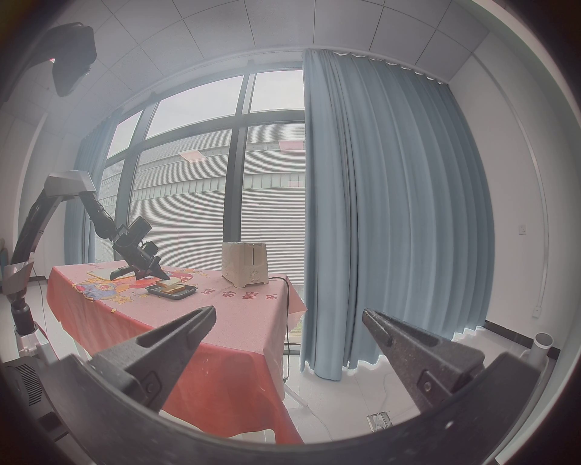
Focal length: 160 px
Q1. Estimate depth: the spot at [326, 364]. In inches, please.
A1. 33 in

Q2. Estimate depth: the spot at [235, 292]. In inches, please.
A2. 19 in

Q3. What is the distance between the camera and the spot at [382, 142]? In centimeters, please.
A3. 93 cm

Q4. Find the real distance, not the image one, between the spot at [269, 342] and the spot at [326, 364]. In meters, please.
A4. 0.92 m

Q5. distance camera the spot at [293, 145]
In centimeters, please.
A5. 116 cm

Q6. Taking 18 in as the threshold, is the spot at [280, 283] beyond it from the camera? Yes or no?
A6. yes

